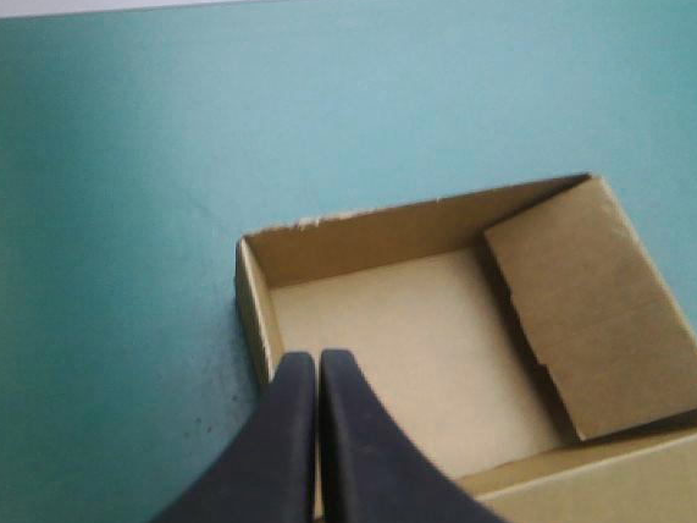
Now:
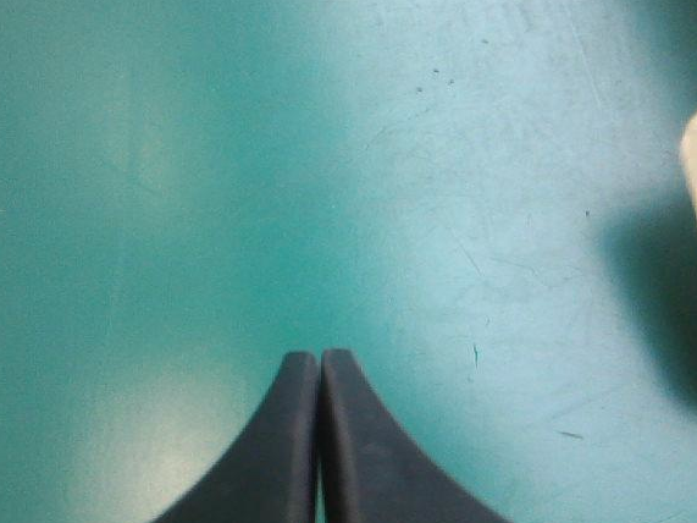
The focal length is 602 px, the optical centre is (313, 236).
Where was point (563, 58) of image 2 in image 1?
hidden
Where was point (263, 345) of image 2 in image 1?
out of view
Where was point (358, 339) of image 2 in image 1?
out of view
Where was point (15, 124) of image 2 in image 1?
out of view
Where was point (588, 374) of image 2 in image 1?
out of view
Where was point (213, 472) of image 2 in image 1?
on the gripper
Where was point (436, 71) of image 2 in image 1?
[200, 424]
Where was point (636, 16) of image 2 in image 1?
hidden
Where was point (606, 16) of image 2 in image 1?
hidden
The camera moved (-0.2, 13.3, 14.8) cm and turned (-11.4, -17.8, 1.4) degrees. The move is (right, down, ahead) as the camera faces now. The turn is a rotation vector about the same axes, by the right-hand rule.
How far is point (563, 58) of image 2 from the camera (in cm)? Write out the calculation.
In image 1: hidden, so can't triangulate
Estimated depth ≈ 30.5 cm
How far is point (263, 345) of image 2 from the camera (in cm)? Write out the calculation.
In image 1: out of view, so can't triangulate
Estimated depth ≈ 29.7 cm
